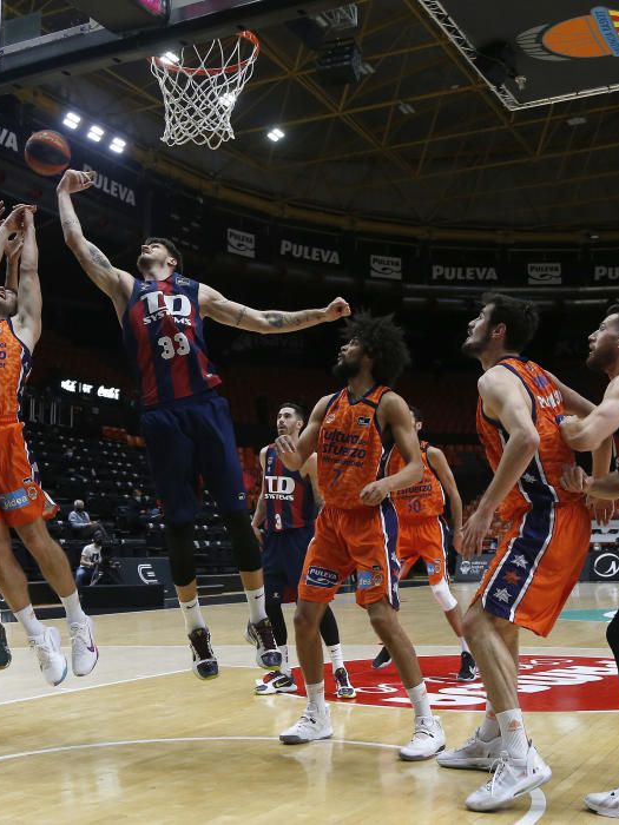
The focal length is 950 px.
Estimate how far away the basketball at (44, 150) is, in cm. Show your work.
Endpoints: (47, 129), (47, 176)
True size ≈ 29.8 cm
Size in the image = 176 - 129 = 47 px
Distance = focal length · true size / size in the image = 950 · 29.8 / 47 = 602.3 cm
